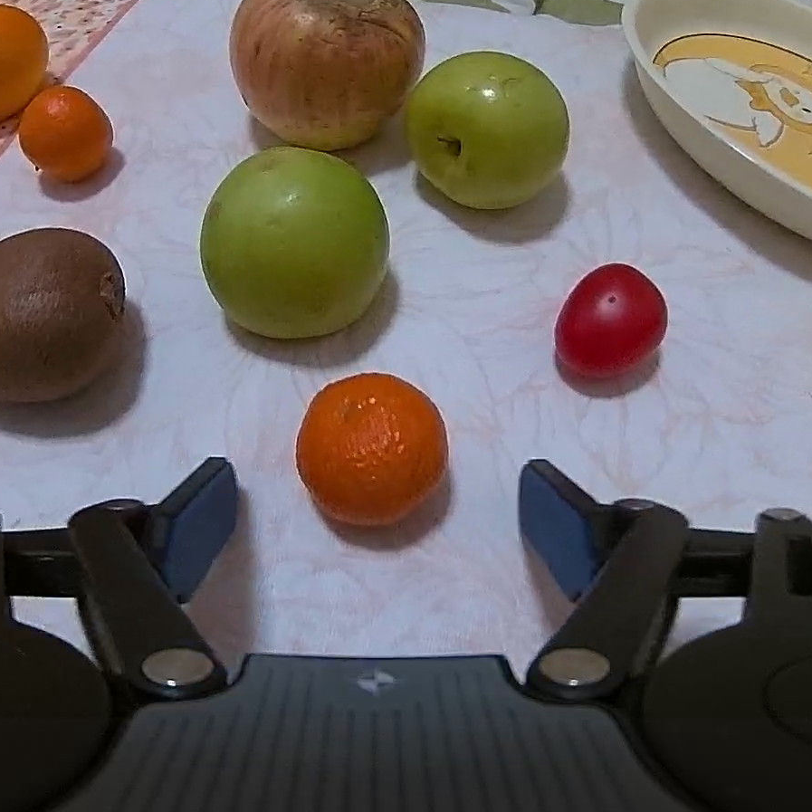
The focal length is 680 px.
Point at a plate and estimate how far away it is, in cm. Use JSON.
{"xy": [794, 108], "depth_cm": 27.5}
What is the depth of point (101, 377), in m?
0.187
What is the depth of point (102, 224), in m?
0.226
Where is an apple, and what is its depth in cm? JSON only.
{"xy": [487, 124], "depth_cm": 20.0}
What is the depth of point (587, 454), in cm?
17.4
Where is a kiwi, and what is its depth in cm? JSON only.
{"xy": [29, 320], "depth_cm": 15.7}
